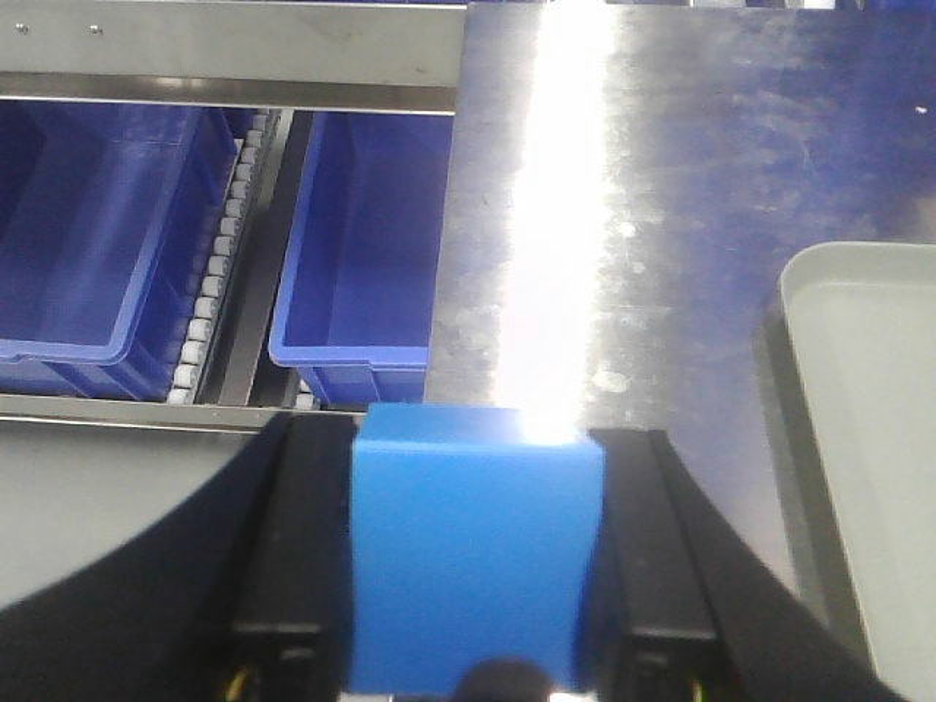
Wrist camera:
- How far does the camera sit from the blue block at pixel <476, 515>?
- About 93 mm.
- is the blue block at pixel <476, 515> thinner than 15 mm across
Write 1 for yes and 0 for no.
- 0
